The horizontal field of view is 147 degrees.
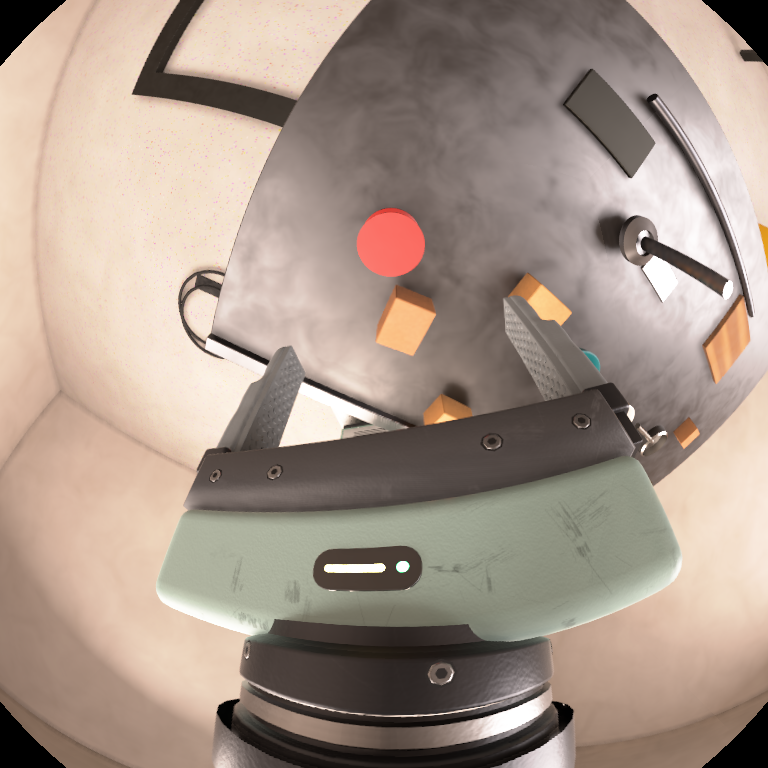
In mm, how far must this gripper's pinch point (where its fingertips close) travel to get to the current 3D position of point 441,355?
275

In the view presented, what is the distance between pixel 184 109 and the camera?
624 mm

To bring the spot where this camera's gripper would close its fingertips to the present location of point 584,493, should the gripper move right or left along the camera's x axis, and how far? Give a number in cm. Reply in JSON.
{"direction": "right", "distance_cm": 2.8}

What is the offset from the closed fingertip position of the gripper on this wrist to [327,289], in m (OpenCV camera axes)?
(-0.077, -0.094, 0.208)

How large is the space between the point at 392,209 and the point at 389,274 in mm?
79

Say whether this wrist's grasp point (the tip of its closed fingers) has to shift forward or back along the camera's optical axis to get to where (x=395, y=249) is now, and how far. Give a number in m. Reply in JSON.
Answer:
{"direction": "forward", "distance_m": 0.123}

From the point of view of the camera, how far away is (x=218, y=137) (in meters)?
0.73

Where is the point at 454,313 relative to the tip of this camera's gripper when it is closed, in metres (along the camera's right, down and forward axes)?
(0.084, -0.067, 0.223)

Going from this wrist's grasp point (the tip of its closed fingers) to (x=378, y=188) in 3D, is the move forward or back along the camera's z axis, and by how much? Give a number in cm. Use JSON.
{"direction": "forward", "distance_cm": 12.9}

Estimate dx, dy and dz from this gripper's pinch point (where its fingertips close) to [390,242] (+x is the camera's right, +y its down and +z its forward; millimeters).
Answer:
(0, -113, 118)

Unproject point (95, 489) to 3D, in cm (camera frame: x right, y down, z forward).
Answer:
(-218.3, 79.8, 141.8)

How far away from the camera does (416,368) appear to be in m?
0.43

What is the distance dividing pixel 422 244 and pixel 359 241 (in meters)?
0.06

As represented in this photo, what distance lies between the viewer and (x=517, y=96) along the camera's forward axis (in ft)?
0.64

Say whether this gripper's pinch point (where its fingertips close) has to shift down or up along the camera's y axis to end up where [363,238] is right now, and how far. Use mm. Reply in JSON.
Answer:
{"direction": "up", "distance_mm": 117}

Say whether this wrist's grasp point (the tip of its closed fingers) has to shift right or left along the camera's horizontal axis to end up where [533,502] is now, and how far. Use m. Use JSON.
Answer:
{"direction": "right", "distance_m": 0.019}

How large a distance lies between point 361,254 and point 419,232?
61 millimetres

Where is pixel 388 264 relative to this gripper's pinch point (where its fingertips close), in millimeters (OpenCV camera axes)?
(-2, -95, 133)

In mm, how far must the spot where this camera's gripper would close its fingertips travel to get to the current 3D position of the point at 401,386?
303

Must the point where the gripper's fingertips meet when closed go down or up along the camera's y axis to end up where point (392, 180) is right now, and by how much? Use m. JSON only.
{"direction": "up", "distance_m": 0.196}
